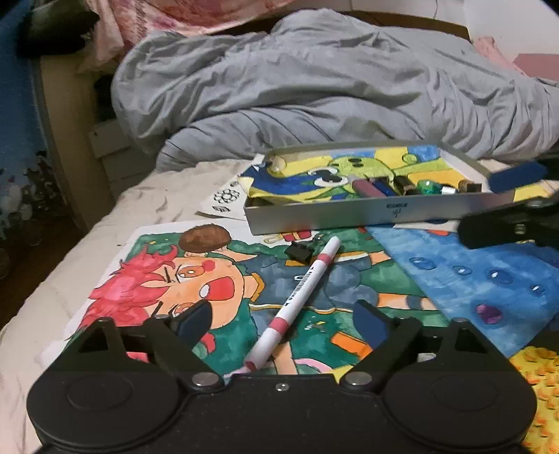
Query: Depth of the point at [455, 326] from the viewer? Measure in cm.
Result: It's 8.1 centimetres away.
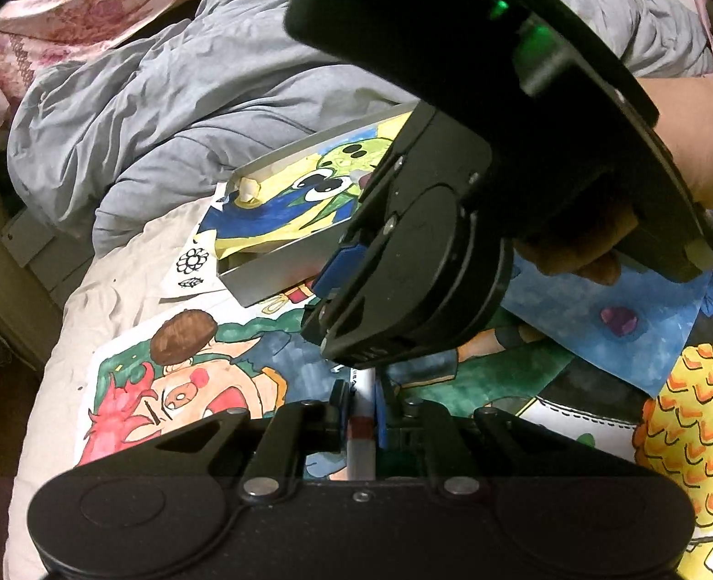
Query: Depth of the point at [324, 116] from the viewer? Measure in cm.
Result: It's 41.6 centimetres away.
